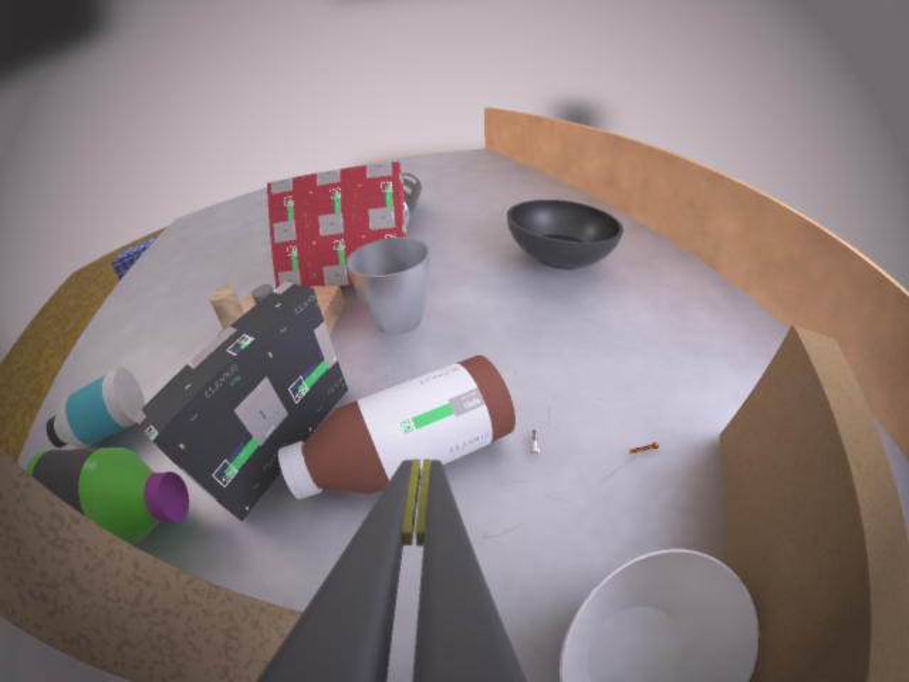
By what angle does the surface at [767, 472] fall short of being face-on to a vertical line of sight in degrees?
90

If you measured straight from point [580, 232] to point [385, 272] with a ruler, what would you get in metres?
0.255

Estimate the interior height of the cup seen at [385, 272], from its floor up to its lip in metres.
0.057

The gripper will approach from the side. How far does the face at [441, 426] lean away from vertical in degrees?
44

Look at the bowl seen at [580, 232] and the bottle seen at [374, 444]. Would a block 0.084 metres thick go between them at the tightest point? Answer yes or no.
Yes.

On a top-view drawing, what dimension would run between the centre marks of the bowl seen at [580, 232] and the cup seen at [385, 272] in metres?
0.212

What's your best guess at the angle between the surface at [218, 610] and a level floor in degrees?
59

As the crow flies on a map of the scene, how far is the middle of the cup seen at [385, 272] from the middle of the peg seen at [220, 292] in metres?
0.148

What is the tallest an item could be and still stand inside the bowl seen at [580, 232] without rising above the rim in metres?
0.039

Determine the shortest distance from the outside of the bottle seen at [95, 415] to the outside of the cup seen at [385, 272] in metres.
0.225

